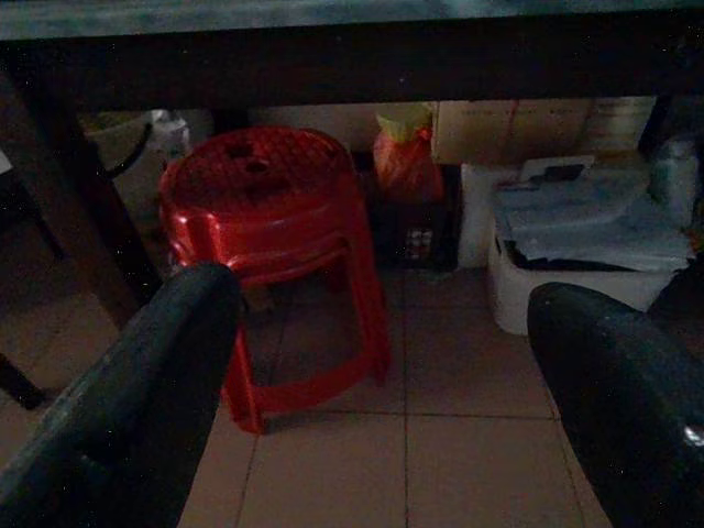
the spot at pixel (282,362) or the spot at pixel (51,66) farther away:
the spot at pixel (282,362)
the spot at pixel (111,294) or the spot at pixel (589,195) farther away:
the spot at pixel (589,195)
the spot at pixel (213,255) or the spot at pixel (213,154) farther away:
the spot at pixel (213,154)
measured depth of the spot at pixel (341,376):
783mm
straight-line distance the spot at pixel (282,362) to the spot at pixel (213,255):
415mm
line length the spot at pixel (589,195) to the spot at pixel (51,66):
876mm
